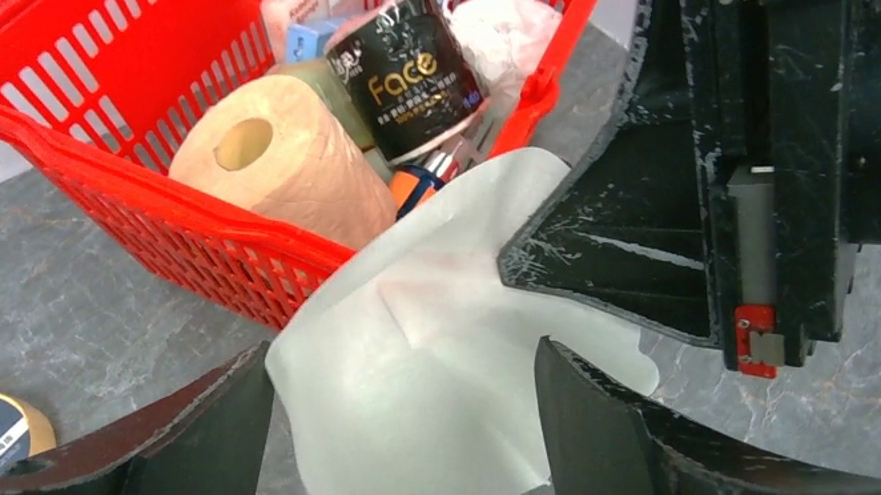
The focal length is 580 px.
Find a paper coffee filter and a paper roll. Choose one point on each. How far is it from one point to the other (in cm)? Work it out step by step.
Paper coffee filter: pixel (401, 355), depth ≈ 17.9 cm
Paper roll: pixel (268, 156), depth ≈ 34.4 cm
Difference across the image ≈ 12.9 cm
Depth difference = 34.4 - 17.9 = 16.5 cm
Distance = √(difference across the image² + depth difference²) = √(12.9² + 16.5²) = 20.9 cm
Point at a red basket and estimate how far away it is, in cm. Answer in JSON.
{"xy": [84, 69], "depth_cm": 39.7}
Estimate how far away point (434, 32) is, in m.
0.428
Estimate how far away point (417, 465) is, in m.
0.179
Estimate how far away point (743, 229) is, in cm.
11.8
